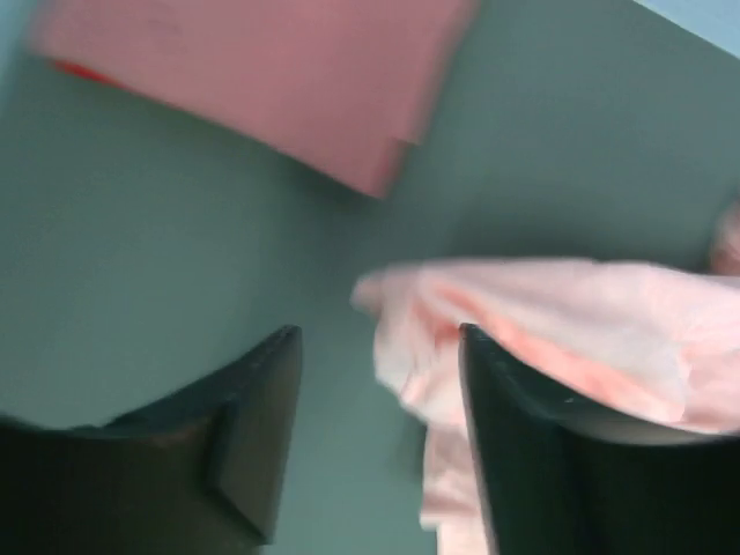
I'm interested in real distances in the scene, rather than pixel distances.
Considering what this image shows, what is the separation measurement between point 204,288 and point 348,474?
184mm

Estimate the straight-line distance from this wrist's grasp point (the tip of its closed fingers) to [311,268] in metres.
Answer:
0.207

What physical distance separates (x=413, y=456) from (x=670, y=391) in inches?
8.73

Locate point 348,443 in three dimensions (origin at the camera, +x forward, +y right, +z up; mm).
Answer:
(357, -22, -131)

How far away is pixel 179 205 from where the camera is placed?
1.096ft

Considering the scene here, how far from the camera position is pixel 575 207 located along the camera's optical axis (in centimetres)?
37.4

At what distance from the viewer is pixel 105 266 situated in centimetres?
32.9

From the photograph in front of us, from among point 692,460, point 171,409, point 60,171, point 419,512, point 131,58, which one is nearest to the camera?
point 692,460

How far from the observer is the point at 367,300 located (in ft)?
1.160

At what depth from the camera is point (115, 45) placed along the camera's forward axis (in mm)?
284

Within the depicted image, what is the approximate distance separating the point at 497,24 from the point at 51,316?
409mm

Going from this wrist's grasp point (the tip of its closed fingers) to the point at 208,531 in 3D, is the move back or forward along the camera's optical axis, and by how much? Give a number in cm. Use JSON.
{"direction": "back", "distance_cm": 7.5}

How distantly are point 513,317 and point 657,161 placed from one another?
190 millimetres

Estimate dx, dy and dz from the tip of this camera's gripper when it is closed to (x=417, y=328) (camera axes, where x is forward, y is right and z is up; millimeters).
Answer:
(206, 32, -21)

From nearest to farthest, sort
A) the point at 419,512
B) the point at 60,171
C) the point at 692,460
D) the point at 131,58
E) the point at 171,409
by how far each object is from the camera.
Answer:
the point at 692,460 → the point at 171,409 → the point at 131,58 → the point at 60,171 → the point at 419,512

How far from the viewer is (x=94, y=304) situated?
330mm

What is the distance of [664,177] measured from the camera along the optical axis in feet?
1.259

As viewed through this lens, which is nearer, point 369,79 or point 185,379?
point 369,79

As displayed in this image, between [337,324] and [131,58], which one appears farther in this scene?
[337,324]

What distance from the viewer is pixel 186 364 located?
33.9 cm

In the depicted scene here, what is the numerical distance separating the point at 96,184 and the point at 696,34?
1.650 feet

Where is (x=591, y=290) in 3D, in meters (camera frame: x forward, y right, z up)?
(0.363, 0.174, -0.010)

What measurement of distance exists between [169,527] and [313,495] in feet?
1.054

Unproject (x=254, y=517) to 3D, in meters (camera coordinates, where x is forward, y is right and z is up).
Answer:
(0.097, -0.026, -0.052)

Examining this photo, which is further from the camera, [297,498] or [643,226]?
[643,226]

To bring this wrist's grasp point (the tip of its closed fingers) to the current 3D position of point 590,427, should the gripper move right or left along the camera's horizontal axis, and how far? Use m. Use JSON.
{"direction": "right", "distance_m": 0.032}

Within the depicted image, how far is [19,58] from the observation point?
31.9 centimetres
